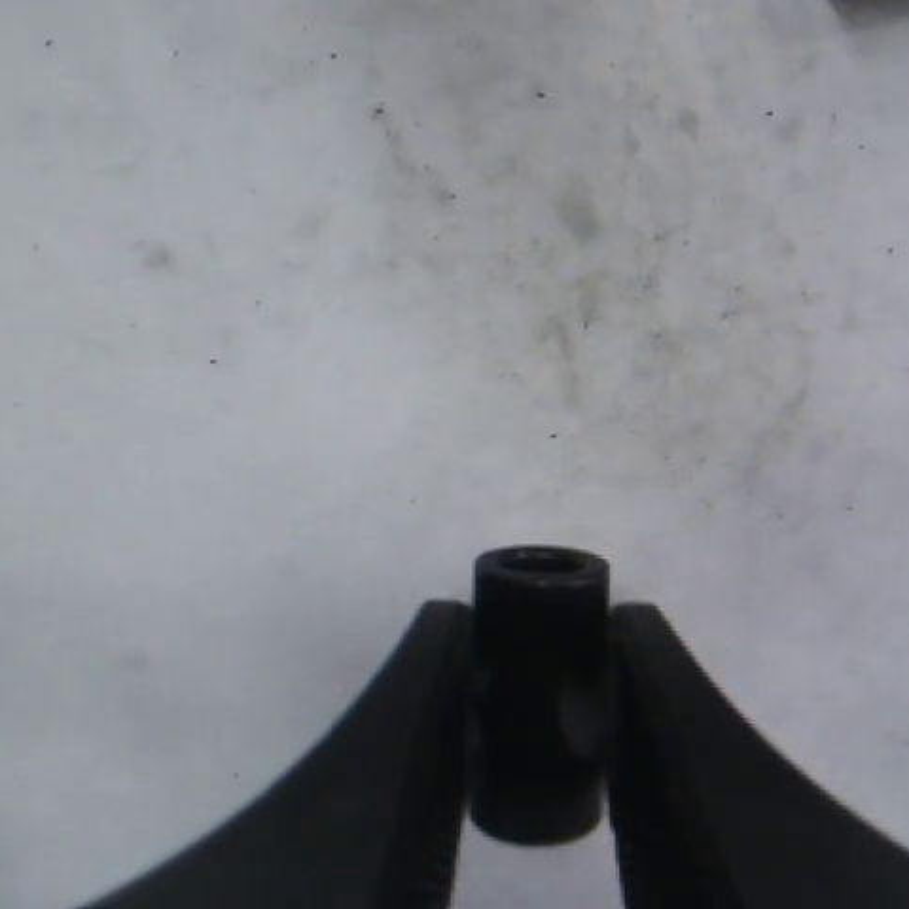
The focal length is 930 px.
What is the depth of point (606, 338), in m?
0.317
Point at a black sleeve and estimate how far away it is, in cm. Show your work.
Pixel: (540, 703)
Edges: (541, 546), (541, 845)
Size in the image = 845 − 546 = 299 px
Physical size ≈ 3.6 cm
Distance from the camera = focal length × physical size / size in the image = 930 × 3.6 / 299 = 11.2 cm
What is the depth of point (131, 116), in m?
0.275
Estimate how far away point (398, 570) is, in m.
0.298
